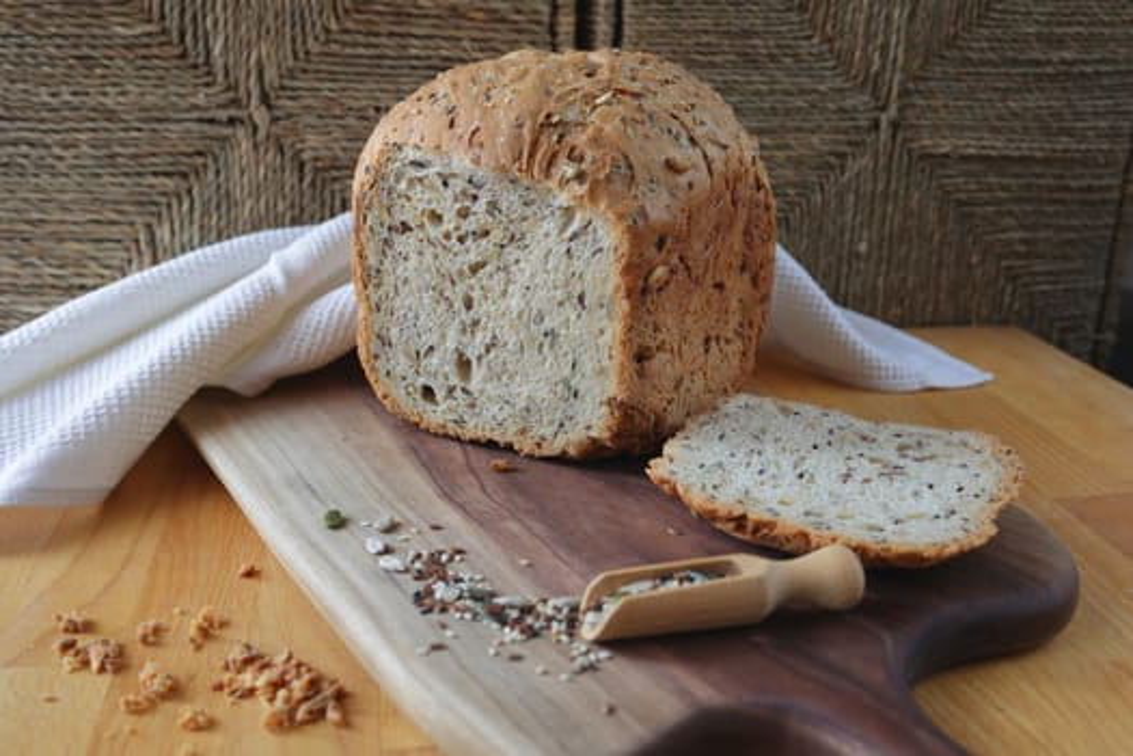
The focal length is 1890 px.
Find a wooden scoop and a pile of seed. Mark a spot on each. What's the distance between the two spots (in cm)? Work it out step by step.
Wooden scoop: at (721, 592), depth ≈ 61.5 cm
Pile of seed: at (493, 608), depth ≈ 63.3 cm
Offset across the image ≈ 7.5 cm
Depth offset = 63.3 − 61.5 = 1.8 cm
Total distance = √(offset across the image² + depth offset²) = √(7.5² + 1.8²) = 7.7 cm
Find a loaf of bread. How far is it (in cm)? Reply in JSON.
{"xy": [562, 253], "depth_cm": 73.2}
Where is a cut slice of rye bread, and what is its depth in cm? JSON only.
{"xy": [838, 480], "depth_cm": 69.6}
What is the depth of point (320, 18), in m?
0.889
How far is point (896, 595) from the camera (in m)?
0.648
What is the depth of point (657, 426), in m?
0.755
